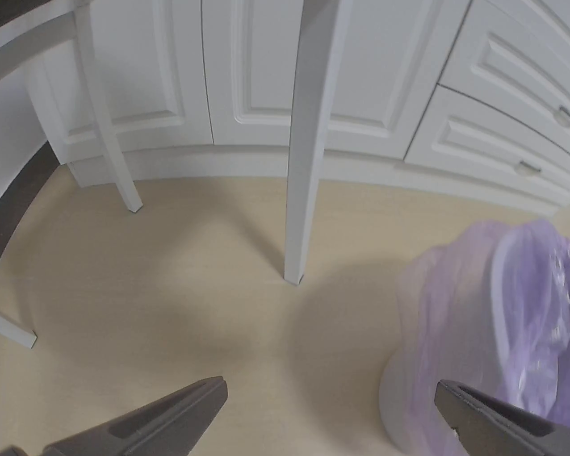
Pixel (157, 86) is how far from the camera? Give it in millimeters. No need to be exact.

369 mm

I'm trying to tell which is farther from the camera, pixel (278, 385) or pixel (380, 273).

pixel (380, 273)

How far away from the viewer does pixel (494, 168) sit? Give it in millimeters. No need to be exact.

452 mm

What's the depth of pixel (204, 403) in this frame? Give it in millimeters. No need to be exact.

72 mm

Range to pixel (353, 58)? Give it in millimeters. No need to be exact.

336 mm

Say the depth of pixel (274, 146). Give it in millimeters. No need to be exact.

474 mm

